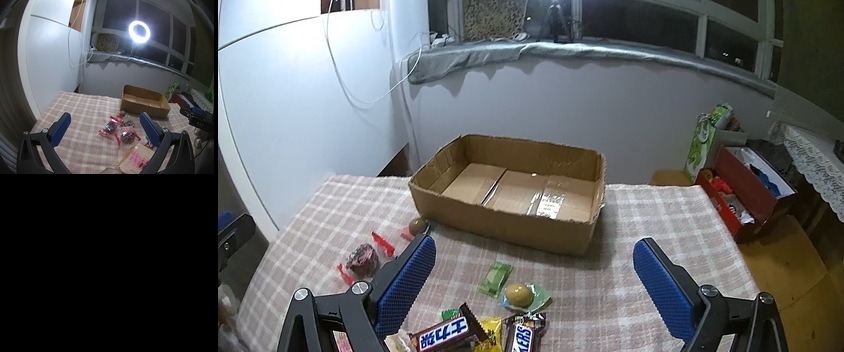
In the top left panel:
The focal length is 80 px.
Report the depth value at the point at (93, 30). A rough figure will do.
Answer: Somewhere near 105 cm.
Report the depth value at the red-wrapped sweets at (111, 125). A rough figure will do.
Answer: Somewhere near 26 cm.
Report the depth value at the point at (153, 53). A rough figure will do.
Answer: Somewhere near 135 cm.
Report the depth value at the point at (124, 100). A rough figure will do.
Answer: Somewhere near 33 cm.
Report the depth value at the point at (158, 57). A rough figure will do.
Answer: Somewhere near 137 cm.
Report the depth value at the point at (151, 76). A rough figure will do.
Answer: Somewhere near 80 cm.
